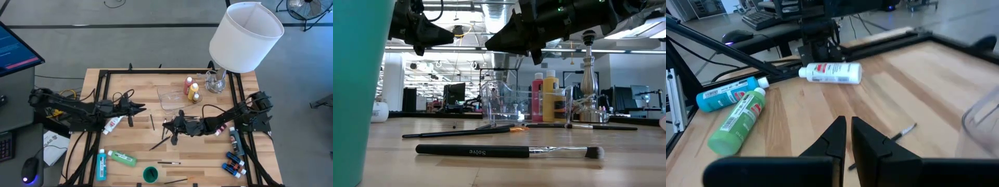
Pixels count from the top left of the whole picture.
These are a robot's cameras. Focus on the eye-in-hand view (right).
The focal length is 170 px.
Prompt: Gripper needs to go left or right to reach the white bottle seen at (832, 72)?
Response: left

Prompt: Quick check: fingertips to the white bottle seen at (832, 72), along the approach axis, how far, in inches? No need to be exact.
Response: 12 in

